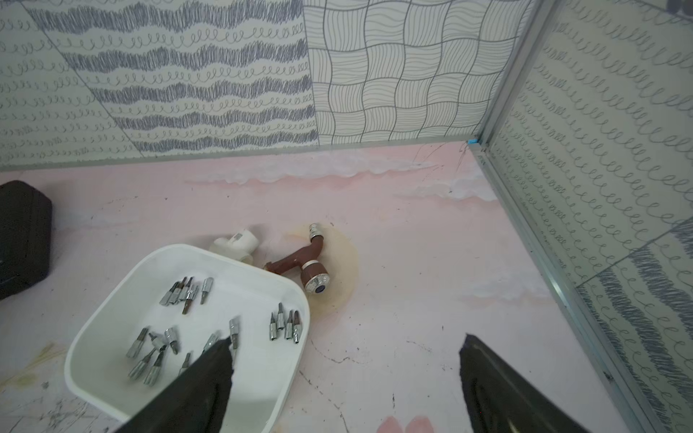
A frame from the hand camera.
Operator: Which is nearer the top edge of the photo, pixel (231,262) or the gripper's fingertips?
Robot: Pixel (231,262) is closer to the top edge than the gripper's fingertips.
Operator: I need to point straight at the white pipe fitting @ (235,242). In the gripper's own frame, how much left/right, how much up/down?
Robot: It's 6.5 in to the left and 4.5 in down in the gripper's frame.
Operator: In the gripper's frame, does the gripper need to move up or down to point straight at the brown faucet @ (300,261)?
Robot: To aim directly at the brown faucet @ (300,261), the end effector must shift, in its own frame, down.
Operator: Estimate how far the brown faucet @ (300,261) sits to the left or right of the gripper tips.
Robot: Just about 2.6 in to the left.
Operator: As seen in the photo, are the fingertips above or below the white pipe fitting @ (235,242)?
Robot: In the photo, the fingertips are below the white pipe fitting @ (235,242).
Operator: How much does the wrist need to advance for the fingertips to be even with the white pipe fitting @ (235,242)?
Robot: 9.6 in along the approach axis.
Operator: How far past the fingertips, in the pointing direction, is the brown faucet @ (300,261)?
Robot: Roughly 9.0 in ahead of the tips.
